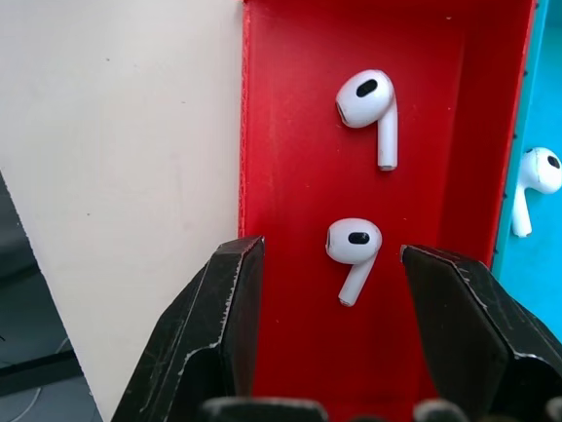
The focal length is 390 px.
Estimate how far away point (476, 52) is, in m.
0.118
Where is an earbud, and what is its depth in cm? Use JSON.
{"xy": [351, 250], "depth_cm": 12.3}
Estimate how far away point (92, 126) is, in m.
0.121
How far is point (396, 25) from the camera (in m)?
0.120
